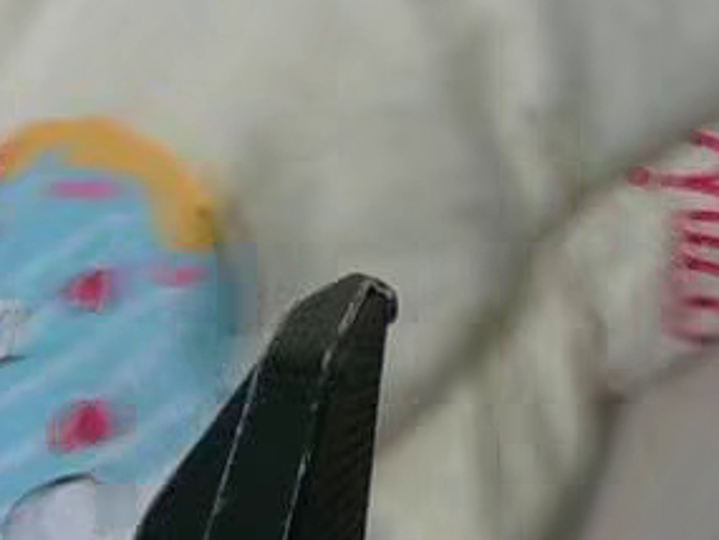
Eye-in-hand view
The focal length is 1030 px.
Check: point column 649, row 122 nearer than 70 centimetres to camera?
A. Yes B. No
A. Yes
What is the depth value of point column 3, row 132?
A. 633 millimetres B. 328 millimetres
B. 328 millimetres
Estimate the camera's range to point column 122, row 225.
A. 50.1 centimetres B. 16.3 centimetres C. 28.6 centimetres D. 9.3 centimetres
C. 28.6 centimetres
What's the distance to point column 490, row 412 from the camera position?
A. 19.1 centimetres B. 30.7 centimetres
B. 30.7 centimetres
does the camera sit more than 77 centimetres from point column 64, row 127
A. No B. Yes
A. No
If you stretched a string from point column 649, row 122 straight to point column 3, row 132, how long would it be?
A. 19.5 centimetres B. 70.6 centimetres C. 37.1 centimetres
A. 19.5 centimetres
